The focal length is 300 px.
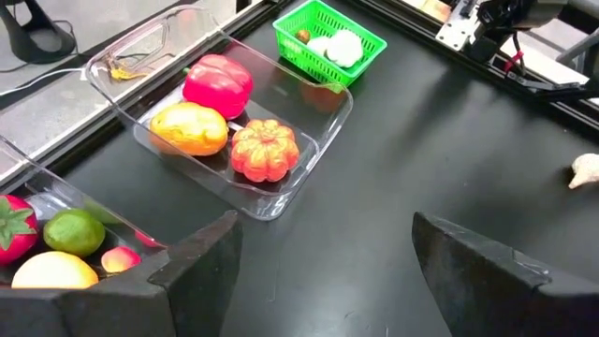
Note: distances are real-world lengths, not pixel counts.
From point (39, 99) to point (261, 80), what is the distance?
58.67 inches

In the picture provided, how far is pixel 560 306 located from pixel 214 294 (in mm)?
75

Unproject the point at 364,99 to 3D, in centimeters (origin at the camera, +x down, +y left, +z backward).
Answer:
(-11.8, -10.3, -49.9)

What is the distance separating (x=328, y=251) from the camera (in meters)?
0.364

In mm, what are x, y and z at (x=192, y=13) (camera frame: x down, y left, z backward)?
(-199, 138, -378)

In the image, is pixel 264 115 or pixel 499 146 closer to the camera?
pixel 264 115

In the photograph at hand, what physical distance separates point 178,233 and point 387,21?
559 millimetres

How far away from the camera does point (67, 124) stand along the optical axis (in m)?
1.322

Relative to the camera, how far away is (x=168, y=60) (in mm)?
413

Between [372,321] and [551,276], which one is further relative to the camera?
[372,321]

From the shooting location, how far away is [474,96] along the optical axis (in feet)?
1.810

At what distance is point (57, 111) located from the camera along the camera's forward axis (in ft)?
4.399

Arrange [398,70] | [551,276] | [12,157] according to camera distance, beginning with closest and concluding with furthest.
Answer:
1. [551,276]
2. [12,157]
3. [398,70]

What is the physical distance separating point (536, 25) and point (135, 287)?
64.9 cm

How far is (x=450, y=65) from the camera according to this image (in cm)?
58.2

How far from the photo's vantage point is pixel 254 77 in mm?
424

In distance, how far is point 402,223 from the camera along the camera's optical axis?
40.0 centimetres

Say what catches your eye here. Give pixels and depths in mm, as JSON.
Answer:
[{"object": "orange pumpkin", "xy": [265, 149], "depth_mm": 348}, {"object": "red pepper", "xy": [217, 84], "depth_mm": 371}]
